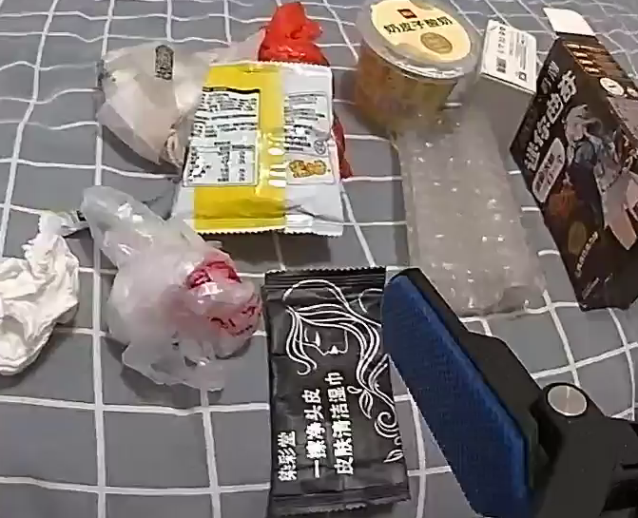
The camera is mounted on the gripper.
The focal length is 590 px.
What distance separates the glossy yellow-and-white snack wrapper at (263,148) from the red plastic bag at (292,36) in mm? A rough figure will do. Answer: 120 millimeters
what depth is the crumpled white tissue at (23,305) at
(in mm) A rough figure will do. Answer: 215 millimeters
What is the distance between the camera and the surface at (39,450) in mm? A rough figure will do. Answer: 219 millimeters
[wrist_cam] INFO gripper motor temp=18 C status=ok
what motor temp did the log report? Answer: 18 C
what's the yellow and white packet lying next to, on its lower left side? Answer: It's next to a crumpled clear plastic bag with red printing.
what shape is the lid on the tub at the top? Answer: The lid is round.
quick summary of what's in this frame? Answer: Assorted packaging, plastic bags, a tub, boxes and a crumpled tissue are spread on a grey checked cloth, with a blue-padded gripper jaw at the lower right.
